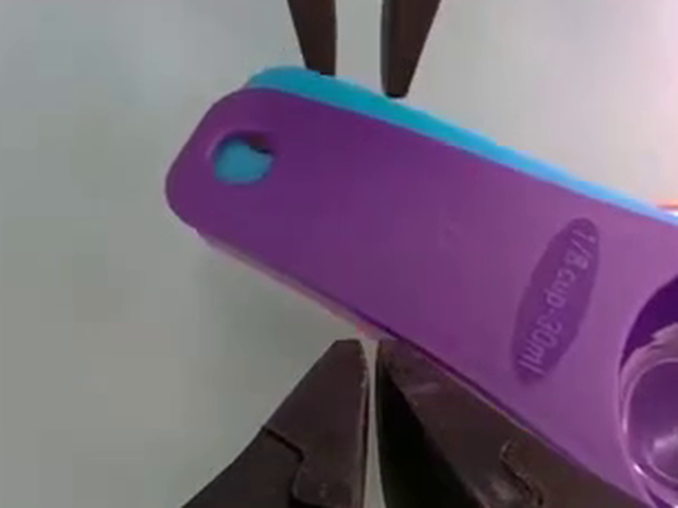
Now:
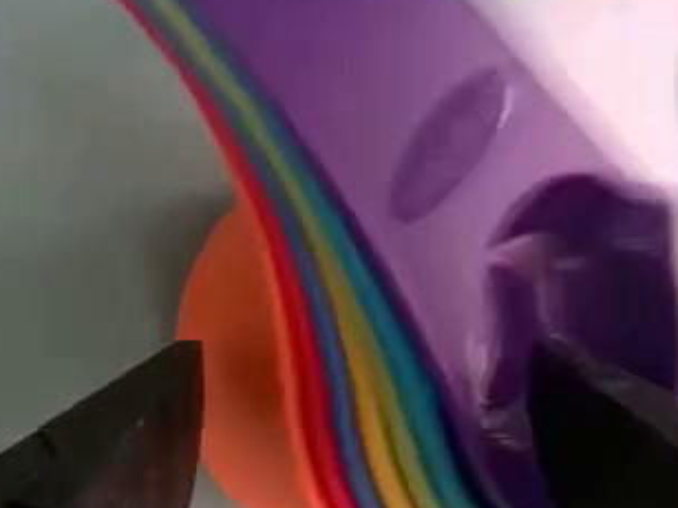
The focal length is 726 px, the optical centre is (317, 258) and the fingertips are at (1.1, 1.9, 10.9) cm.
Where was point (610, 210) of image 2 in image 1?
out of view
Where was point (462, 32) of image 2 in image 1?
[542, 202]
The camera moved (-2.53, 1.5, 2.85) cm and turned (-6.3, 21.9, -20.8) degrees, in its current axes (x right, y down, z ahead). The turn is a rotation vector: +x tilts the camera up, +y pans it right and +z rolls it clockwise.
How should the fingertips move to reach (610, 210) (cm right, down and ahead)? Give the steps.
Same point in image 1: out of view, so can't triangulate
Depth by eye ≈ 11.5 cm
Right of the camera = (x − centre x) × depth / focal length = (610 − 317) × 11.5 / 726 = 4.6 cm
Down from the camera = (y − centre y) × depth / focal length = (210 − 258) × 11.5 / 726 = -0.8 cm
From the fingertips = (right, down, depth) − fingertips = (4.6, -0.8, 11.5) − (1.1, 1.9, 10.9) = (3.5, -2.7, 0.6) cm
Between the fingers? no
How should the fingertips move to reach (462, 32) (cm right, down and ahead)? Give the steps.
Same point in image 1: (542, 202)
Lens distortion: small
Corrected for the turn = (542, 202) rotated by (6.3, -21.9, 20.8) degrees = (283, 158)
Shift in x = 283 − 462 = -179 px
Pixels from centre = 283 − 317 = -34 px
Depth = (focal length × move right − pixels from centre × move ahead) / shift = (726 × (-2.53) − (-34) × 2.85) / (-179) = (-1836.78 − (-96.9)) / (-179) = -1739.88 / (-179) = 9.7 cm
Right of the camera = (x − centre x) × depth / focal length = (462 − 317) × 9.7 / 726 = 1.9 cm
Down from the camera = (y − centre y) × depth / focal length = (32 − 258) × 9.7 / 726 = -3.0 cm
From the fingertips = (right, down, depth) − fingertips = (1.9, -3.0, 9.7) − (1.1, 1.9, 10.9) = (0.8, -4.9, -1.2) cm
Between the fingers? no
